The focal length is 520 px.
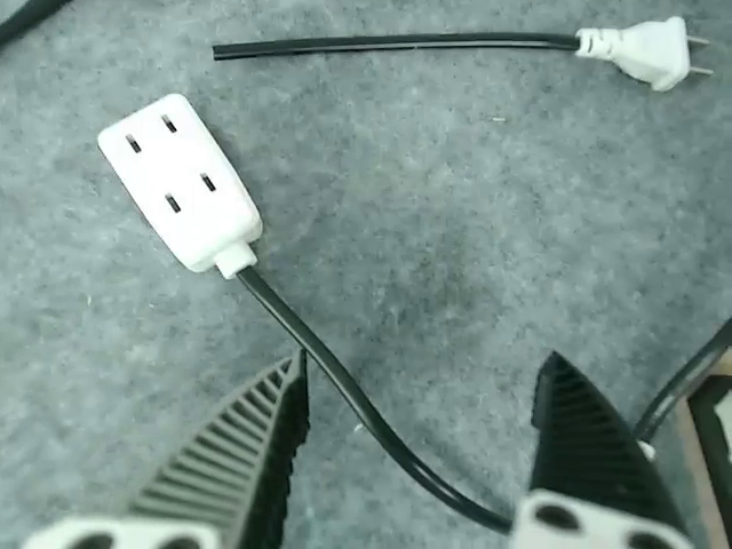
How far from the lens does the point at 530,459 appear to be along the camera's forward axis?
167mm

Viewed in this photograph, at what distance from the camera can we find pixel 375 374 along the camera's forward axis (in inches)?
6.59

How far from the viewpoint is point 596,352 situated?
0.176m

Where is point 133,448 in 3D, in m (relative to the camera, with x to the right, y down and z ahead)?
(-0.070, 0.052, 0.157)

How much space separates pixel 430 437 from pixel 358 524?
0.112ft

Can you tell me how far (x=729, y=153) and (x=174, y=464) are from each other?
0.708 feet

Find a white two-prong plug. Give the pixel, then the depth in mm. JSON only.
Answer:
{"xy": [652, 52], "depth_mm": 185}

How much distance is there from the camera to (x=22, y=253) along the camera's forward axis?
0.164 m

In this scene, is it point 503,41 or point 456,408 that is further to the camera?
point 503,41

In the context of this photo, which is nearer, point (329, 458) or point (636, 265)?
point (329, 458)

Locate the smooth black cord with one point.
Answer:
(326, 368)

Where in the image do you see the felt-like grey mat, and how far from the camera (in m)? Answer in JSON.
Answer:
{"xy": [458, 228], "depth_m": 0.180}

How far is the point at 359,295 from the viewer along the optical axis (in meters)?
0.172

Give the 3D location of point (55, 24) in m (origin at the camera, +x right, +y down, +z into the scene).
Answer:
(-0.108, -0.087, 0.180)

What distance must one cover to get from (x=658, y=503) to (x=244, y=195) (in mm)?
126

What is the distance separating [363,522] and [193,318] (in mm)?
82

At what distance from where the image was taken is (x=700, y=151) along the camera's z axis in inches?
7.64

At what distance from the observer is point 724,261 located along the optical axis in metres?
0.186

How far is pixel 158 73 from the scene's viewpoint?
0.180 m
